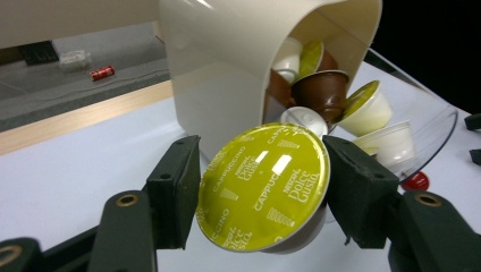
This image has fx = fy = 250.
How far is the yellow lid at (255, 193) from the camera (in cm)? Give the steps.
Actual size ≈ 5.2 cm
Endpoints: (210, 239), (314, 135)
Size in the image = √((314 - 210)² + (239 - 135)²) = 147 px
Depth = focal length × actual size / size in the image = 250 × 5.2 / 147 = 8.8 cm
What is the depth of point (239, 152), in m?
0.098
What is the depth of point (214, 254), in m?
0.243
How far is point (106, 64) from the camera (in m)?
1.724
